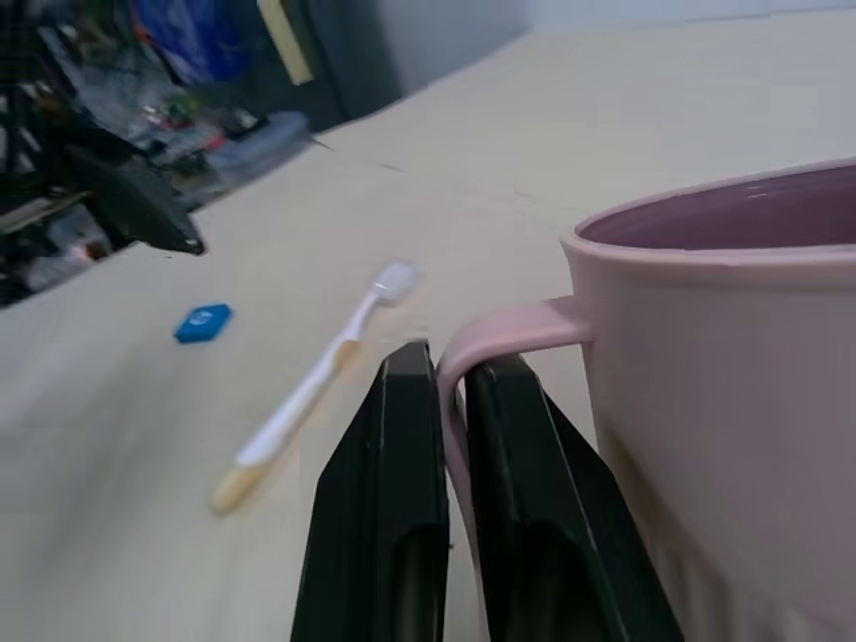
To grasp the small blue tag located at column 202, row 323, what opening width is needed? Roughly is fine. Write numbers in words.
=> four centimetres
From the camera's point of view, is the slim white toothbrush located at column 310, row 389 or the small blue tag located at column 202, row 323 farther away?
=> the small blue tag
